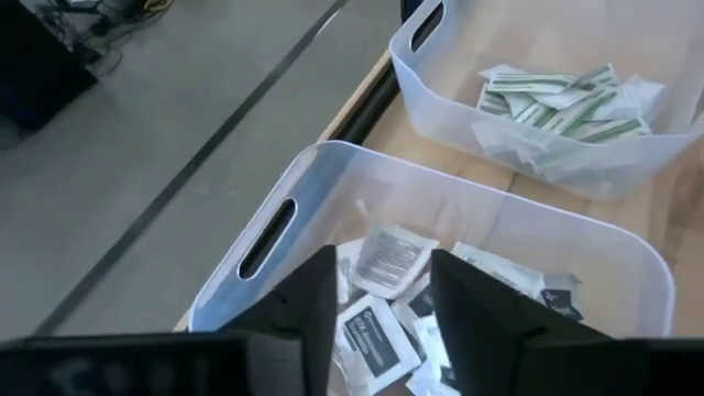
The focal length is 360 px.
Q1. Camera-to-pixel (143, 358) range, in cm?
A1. About 3.6 cm

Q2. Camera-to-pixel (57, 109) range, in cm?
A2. About 193.8 cm

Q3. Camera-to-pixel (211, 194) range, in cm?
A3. About 141.9 cm

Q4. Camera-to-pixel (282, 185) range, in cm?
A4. About 21.5 cm

